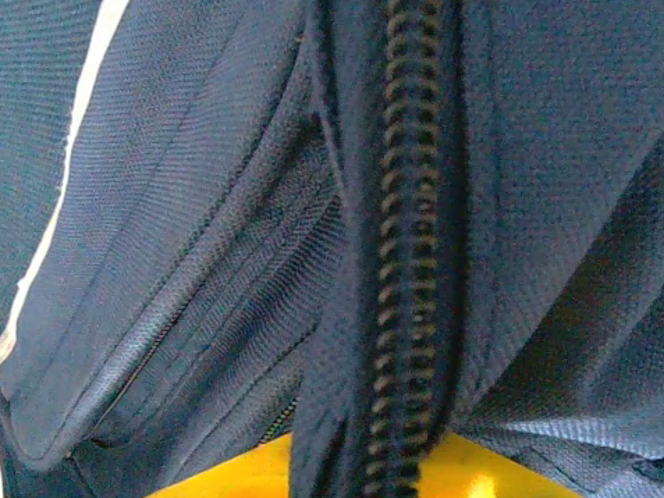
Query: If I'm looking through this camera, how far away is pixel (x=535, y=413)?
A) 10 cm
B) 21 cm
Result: A
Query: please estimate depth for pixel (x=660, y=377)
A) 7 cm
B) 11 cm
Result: B
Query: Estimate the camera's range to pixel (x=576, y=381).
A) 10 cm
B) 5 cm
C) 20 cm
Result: A
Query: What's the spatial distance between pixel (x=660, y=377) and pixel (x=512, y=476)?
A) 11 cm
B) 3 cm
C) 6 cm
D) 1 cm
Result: C
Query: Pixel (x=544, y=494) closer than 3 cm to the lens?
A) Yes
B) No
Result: B
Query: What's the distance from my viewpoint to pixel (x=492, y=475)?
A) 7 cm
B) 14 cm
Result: A
